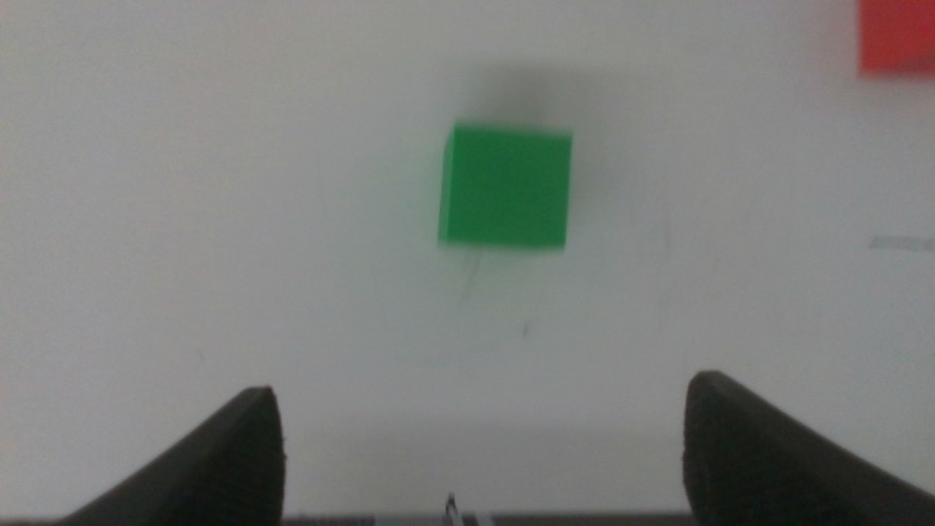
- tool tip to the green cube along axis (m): 0.160
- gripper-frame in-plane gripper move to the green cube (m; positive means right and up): [0.012, 0.005]
